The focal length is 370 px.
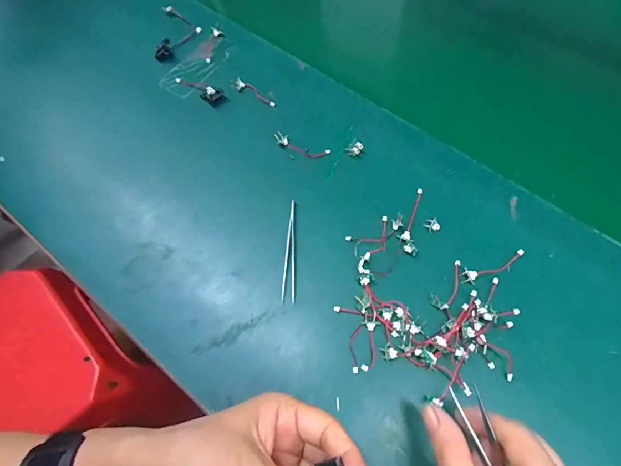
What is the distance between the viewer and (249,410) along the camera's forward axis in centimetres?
24.9

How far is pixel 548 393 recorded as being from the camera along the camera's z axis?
10.99 inches

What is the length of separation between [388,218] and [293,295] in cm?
11.7

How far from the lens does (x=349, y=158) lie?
394mm

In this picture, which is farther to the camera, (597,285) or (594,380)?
(597,285)

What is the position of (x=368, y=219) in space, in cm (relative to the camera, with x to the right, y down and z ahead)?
(5.9, -1.3, 36.0)

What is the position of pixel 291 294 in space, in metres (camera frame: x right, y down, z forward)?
(-0.016, 0.055, 0.334)

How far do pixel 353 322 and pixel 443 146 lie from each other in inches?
8.74

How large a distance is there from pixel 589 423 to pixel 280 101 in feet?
1.422

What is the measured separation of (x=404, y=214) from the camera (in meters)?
0.357

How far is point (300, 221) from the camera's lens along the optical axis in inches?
14.36

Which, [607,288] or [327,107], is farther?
[327,107]

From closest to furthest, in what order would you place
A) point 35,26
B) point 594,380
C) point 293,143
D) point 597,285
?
point 594,380
point 597,285
point 293,143
point 35,26

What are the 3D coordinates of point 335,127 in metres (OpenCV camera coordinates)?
(0.029, -0.119, 0.416)

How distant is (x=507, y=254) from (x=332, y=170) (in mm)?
193

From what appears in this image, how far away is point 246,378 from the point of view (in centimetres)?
31.4

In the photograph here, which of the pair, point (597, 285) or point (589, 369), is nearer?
point (589, 369)

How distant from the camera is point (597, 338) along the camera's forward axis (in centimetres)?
30.1

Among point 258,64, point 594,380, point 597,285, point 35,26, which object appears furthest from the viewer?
point 35,26

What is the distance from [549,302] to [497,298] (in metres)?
0.047

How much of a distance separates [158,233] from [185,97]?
7.18 inches

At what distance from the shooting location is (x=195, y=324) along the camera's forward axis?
33.5 cm

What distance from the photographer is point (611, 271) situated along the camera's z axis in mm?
325
